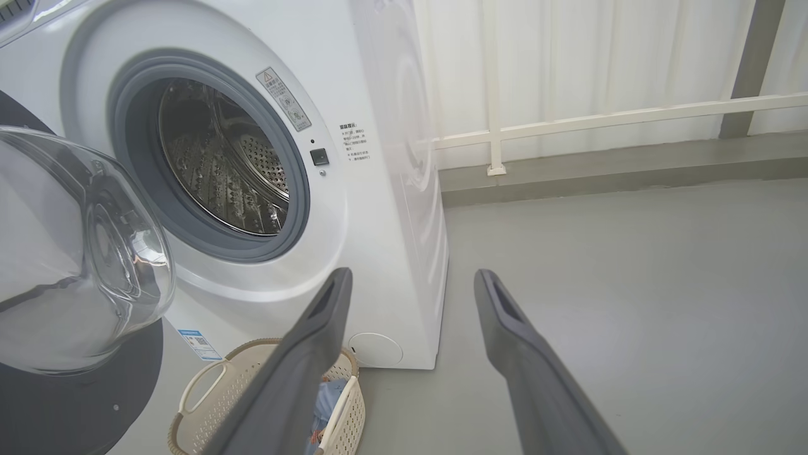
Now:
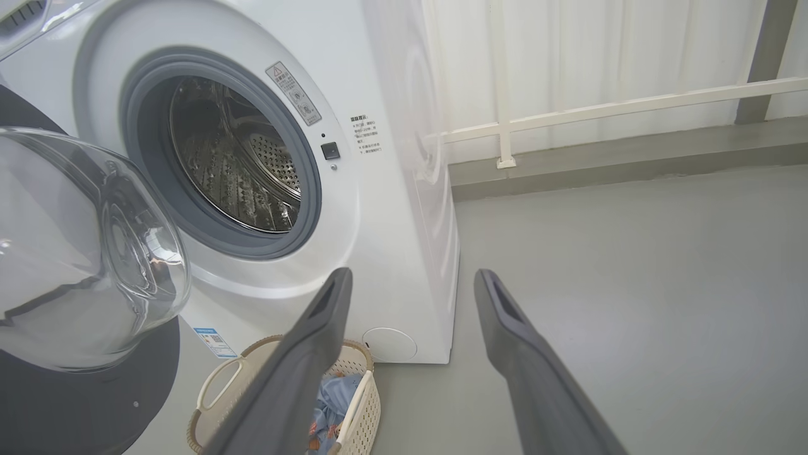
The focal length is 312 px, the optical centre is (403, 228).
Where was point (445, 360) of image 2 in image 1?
[431, 366]
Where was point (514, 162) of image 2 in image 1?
[504, 169]
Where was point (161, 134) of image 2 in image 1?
[150, 134]
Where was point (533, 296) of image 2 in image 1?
[519, 303]
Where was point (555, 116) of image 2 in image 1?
[545, 126]
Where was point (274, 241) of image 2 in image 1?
[261, 244]
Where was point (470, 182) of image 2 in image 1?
[460, 189]
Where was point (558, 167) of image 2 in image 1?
[547, 176]
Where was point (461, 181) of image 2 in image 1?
[451, 187]
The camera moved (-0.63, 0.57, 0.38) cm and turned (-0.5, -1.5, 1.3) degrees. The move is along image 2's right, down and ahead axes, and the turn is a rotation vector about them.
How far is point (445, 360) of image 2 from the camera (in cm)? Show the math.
Same point in image 1: (431, 366)
Lens distortion: small
Corrected for the turn = (431, 366) rotated by (0.5, 1.5, -1.3) degrees = (442, 362)
Shift in x = 442 − 445 = -3 px, too small to triangulate
Estimated depth ≈ 58.6 cm
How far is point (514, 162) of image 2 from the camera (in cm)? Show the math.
Same point in image 1: (504, 169)
Lens distortion: small
Corrected for the turn = (504, 169) rotated by (0.5, 1.5, -1.3) degrees = (512, 163)
Shift in x = 512 − 514 = -2 px, too small to triangulate
Estimated depth ≈ 114.8 cm
